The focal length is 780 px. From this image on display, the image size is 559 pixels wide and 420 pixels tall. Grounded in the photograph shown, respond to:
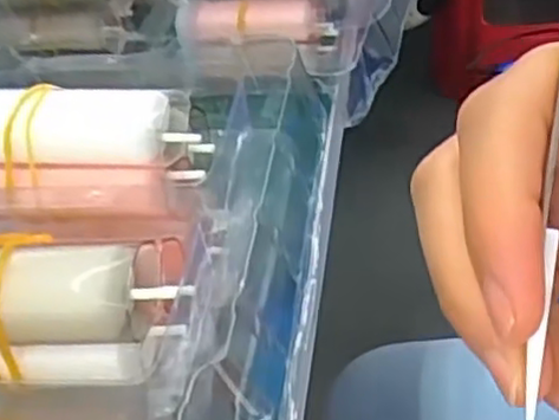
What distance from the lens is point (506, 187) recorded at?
138mm

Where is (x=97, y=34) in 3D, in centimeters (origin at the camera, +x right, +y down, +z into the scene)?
(-8.3, -8.3, 39.1)

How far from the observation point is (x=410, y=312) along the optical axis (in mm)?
1388

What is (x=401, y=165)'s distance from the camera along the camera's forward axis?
4.354ft

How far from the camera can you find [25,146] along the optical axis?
224mm

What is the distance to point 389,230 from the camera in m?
1.34

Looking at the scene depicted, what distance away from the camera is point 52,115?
0.735 ft

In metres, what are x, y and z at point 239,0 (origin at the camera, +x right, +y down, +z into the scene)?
(-0.016, -0.094, 0.358)

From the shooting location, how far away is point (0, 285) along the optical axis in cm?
18.7

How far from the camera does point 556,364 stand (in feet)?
0.49

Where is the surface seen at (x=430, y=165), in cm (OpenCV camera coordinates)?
(3.2, -1.0, 16.4)

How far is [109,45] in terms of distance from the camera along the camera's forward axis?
1.292 ft
